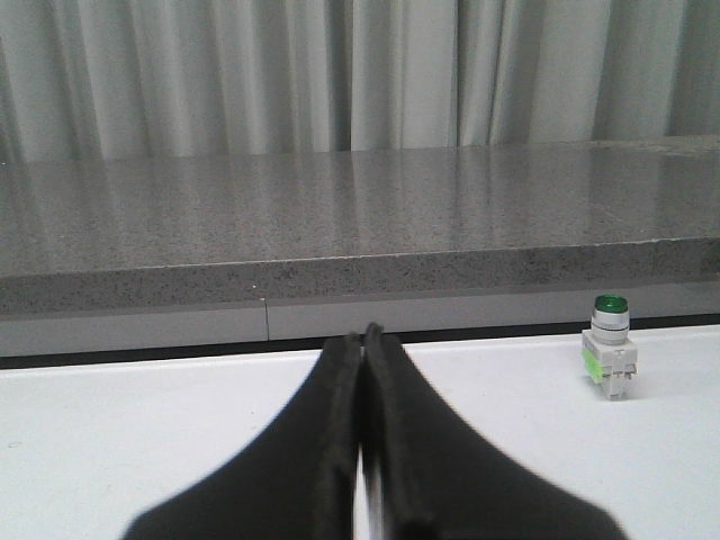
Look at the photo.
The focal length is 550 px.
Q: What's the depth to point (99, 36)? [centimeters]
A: about 104.8 centimeters
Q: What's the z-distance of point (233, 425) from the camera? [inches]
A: about 17.2 inches
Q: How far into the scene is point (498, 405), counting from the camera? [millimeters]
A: about 448 millimeters
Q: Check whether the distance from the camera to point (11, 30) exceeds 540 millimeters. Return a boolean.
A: true
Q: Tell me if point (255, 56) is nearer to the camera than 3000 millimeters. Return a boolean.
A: true
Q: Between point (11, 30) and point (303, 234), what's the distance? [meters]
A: about 0.827 meters
